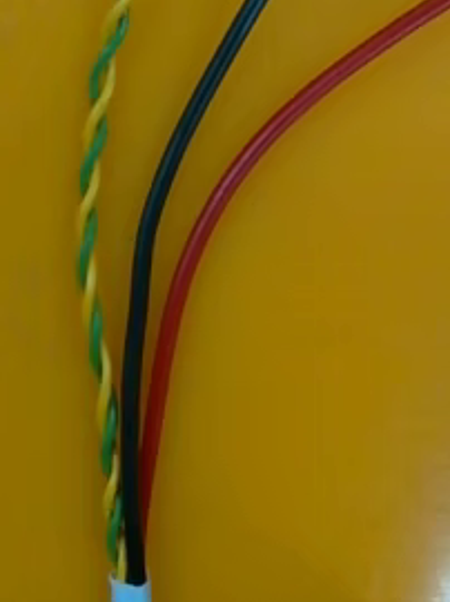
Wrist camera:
- the point at [123, 56] depth value: 0.08 meters
- depth at the point at [243, 536]: 0.10 meters
- range to the point at [223, 418]: 0.10 meters
